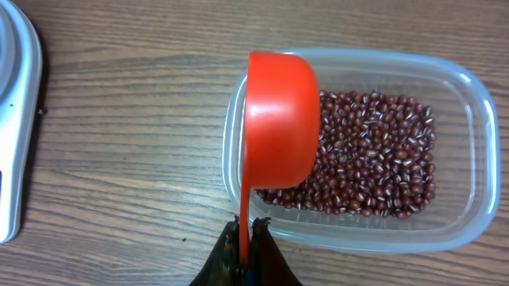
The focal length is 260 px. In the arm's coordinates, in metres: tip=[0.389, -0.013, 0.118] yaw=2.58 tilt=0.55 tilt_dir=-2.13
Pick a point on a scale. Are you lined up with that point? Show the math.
Scale: pixel (20, 44)
Going straight down, the gripper lands at: (253, 205)
Gap right in the image ~ -0.199 m
Gap up in the image ~ 0.130 m
Image right, in the arm's axes = (cos(yaw), sin(yaw)) = (cos(2.58), sin(2.58)) = (-0.846, 0.533)
Image up, in the arm's axes = (-sin(yaw), cos(yaw)) = (-0.533, -0.846)
Move = gap right * image right + gap up * image up = -0.199 * (-0.846, 0.533) + 0.130 * (-0.533, -0.846) = (0.099, -0.216) m
New position = tip + move = (0.389, -0.013) + (0.099, -0.216) = (0.488, -0.229) m
Distance to move = sqrt(0.099**2 + (-0.216)**2) = 0.238 m
Lined up (within 0.02 m)? 0.238 >= 0.02, so no
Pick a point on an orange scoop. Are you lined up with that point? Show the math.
Orange scoop: pixel (281, 117)
Going straight down, the gripper lands at: (253, 205)
Gap right in the image ~ 0.011 m
Gap up in the image ~ 0.043 m
Image right, in the arm's axes = (cos(yaw), sin(yaw)) = (cos(2.58), sin(2.58)) = (-0.846, 0.533)
Image up, in the arm's axes = (-sin(yaw), cos(yaw)) = (-0.533, -0.846)
Move = gap right * image right + gap up * image up = 0.011 * (-0.846, 0.533) + 0.043 * (-0.533, -0.846) = (-0.032, -0.031) m
New position = tip + move = (0.389, -0.013) + (-0.032, -0.031) = (0.357, -0.044) m
Distance to move = sqrt((-0.032)**2 + (-0.031)**2) = 0.045 m
Lined up (within 0.02 m)? 0.045 >= 0.02, so no
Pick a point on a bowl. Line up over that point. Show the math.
Bowl: pixel (430, 79)
Going straight down, the gripper lands at: (253, 205)
Gap right in the image ~ 0.112 m
Gap up in the image ~ 0.082 m
Image right, in the arm's axes = (cos(yaw), sin(yaw)) = (cos(2.58), sin(2.58)) = (-0.846, 0.533)
Image up, in the arm's axes = (-sin(yaw), cos(yaw)) = (-0.533, -0.846)
Move = gap right * image right + gap up * image up = 0.112 * (-0.846, 0.533) + 0.082 * (-0.533, -0.846) = (-0.138, -0.010) m
New position = tip + move = (0.389, -0.013) + (-0.138, -0.010) = (0.251, -0.023) m
Distance to move = sqrt((-0.138)**2 + (-0.010)**2) = 0.138 m
Already lined up (within 0.02 m)? 0.138 >= 0.02, so no
